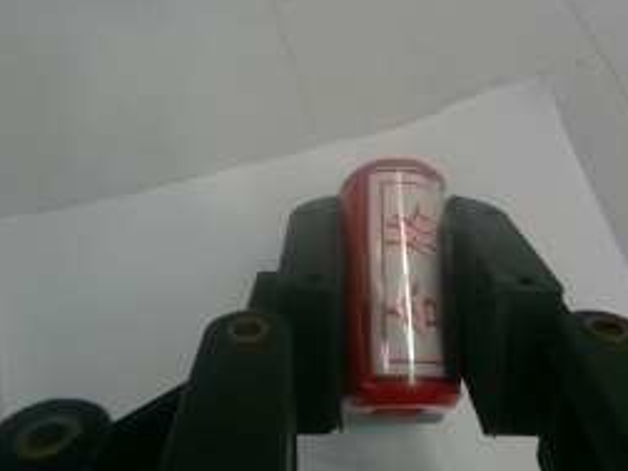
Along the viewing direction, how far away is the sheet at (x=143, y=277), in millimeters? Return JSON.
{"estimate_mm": 140}
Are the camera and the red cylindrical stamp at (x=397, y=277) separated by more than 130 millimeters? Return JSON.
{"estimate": false}
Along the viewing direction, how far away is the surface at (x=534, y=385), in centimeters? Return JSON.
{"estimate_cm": 7.2}
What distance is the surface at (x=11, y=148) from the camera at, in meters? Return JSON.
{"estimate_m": 0.153}
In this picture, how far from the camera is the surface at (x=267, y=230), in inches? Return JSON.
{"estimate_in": 5.6}
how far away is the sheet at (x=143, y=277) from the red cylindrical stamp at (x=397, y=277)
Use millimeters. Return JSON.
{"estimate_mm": 78}
